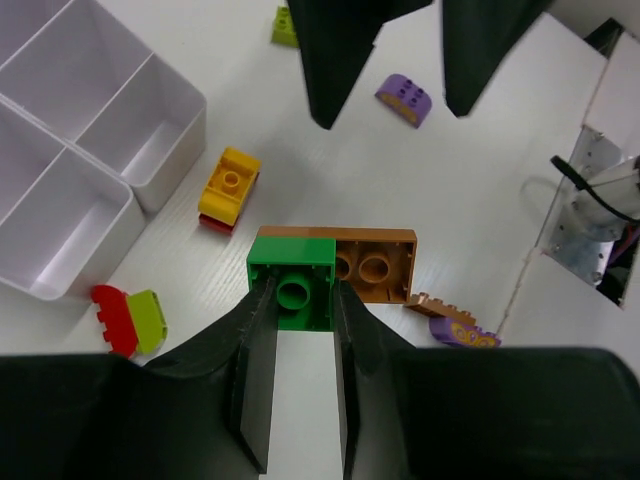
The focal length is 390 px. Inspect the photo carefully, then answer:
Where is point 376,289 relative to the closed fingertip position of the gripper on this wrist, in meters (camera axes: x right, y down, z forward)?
(0.029, 0.002, 0.016)

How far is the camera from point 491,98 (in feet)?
1.602

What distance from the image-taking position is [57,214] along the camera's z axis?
294 mm

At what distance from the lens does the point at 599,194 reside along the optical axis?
441 millimetres

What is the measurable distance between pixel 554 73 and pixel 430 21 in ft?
0.620

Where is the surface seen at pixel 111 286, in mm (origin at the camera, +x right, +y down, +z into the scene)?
(-166, 36, 304)

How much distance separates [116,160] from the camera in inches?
13.18

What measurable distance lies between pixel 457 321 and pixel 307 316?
263 mm

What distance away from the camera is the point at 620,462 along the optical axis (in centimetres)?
2.9

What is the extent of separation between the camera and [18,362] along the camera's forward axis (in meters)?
0.034

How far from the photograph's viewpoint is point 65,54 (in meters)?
0.289

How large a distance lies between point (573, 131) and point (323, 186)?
1.176 feet

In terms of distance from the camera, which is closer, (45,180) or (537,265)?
(45,180)

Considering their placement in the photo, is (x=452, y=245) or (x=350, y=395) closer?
(x=350, y=395)

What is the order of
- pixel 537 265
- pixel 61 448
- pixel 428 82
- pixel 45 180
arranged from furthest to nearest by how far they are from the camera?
pixel 428 82
pixel 537 265
pixel 45 180
pixel 61 448

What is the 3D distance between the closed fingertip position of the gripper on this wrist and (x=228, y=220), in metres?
0.189

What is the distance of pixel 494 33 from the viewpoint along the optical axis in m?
0.142

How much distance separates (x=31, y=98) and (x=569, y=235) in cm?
54.3

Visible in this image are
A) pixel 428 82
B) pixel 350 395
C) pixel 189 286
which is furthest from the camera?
pixel 428 82

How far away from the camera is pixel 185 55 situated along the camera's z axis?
0.398 meters

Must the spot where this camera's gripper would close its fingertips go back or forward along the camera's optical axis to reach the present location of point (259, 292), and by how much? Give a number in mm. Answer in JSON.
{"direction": "back", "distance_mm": 22}

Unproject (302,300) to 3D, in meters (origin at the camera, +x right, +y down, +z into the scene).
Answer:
(-0.008, 0.022, 0.145)

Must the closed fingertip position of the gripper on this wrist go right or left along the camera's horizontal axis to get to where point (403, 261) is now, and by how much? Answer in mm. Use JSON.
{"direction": "right", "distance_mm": 39}

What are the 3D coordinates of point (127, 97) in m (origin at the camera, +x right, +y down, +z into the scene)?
(-0.148, -0.108, 0.294)

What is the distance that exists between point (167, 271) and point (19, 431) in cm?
33.5

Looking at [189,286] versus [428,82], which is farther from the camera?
[428,82]

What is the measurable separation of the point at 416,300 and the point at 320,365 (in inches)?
4.28
